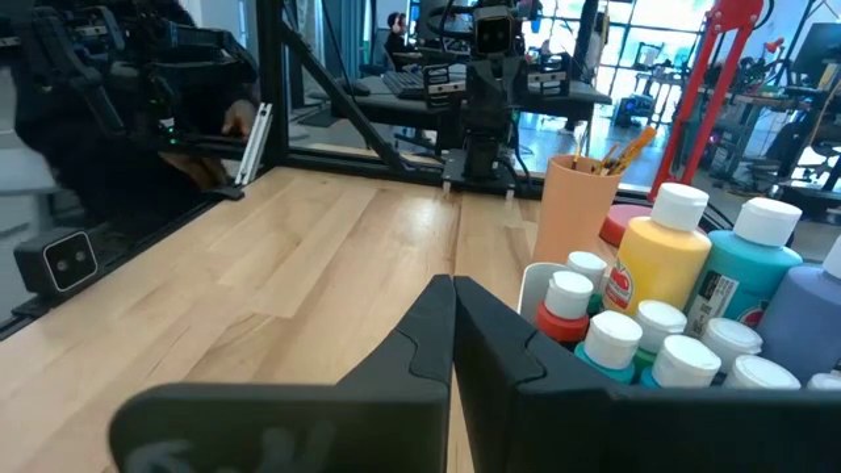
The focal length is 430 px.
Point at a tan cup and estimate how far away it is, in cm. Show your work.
Pixel: (580, 192)
Opposite edges: (542, 205), (603, 220)
Apparent size = sqrt((603 - 542)**2 + (220 - 205)**2) = 63 px
True size ~ 6.5 cm
Depth = focal length * true size / apparent size = 430 * 6.5 / 63 = 44.4 cm
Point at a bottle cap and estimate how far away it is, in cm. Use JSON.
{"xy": [614, 334], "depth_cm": 22.8}
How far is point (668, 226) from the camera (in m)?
0.259
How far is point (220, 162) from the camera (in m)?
0.780
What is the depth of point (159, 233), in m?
0.489
